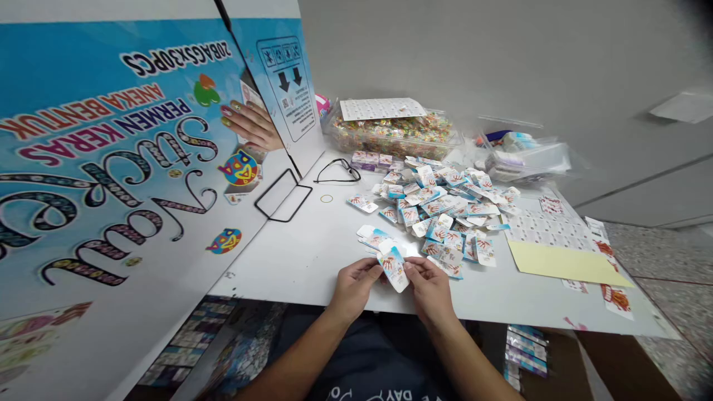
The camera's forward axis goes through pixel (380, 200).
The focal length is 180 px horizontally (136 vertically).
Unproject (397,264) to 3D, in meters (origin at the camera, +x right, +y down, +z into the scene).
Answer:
(0.031, 0.155, 0.318)

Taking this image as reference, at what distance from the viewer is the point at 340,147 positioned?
0.617 meters

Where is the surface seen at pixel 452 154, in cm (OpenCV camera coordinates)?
(31.5, -27.0, 76.6)

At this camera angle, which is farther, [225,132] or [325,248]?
[325,248]

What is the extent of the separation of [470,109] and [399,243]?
127.9 cm

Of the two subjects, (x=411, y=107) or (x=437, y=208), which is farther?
(x=411, y=107)

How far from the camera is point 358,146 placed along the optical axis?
59.2 cm

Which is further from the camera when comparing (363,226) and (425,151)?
(425,151)

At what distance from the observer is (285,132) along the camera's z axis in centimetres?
37.8

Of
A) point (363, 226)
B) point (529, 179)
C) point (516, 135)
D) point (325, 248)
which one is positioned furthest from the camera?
point (516, 135)

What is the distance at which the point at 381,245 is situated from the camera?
314 mm

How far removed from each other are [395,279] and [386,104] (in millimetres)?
684

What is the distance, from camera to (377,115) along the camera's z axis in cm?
55.0

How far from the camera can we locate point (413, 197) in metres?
0.434

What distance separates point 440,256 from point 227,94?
0.500m

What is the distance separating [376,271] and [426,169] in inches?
12.90

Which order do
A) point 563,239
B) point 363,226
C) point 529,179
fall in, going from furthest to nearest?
1. point 529,179
2. point 563,239
3. point 363,226

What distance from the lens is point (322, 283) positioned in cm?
34.0

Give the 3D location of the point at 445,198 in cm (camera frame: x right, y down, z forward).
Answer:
(16.3, -0.8, 43.5)

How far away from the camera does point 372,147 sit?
0.602m

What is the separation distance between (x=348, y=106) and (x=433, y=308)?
744 millimetres

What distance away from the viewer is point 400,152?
0.612m

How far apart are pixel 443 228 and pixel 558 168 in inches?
17.93
